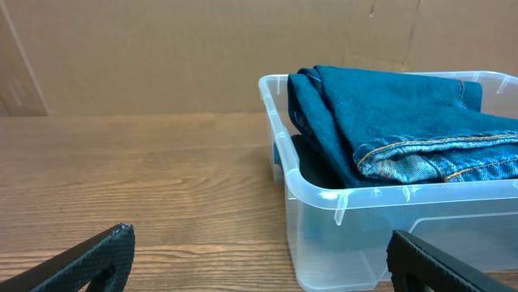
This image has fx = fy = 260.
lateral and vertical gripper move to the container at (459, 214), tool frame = 14.6 centimetres right, 5.5 centimetres down.
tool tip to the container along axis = 7.8 centimetres.
